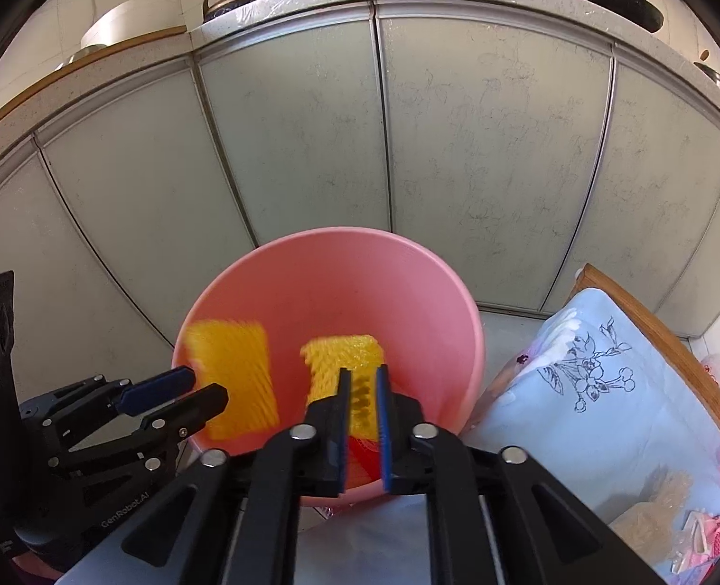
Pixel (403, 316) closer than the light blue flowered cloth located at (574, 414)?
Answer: nope
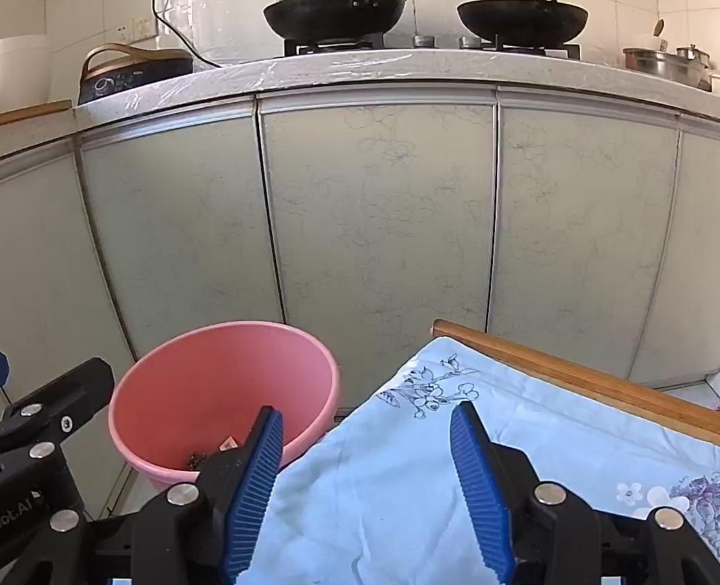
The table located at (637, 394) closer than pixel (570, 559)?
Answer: nope
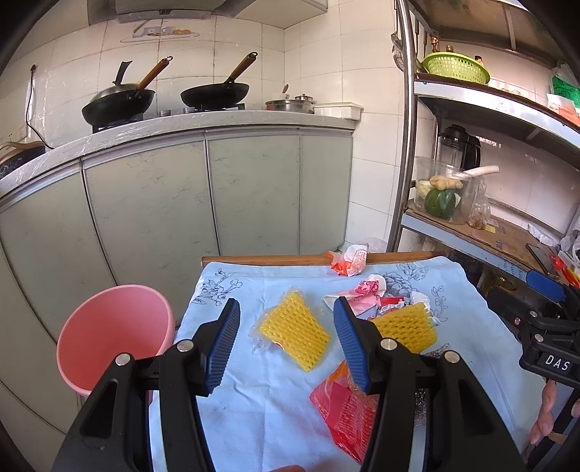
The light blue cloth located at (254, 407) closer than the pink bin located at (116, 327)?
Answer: yep
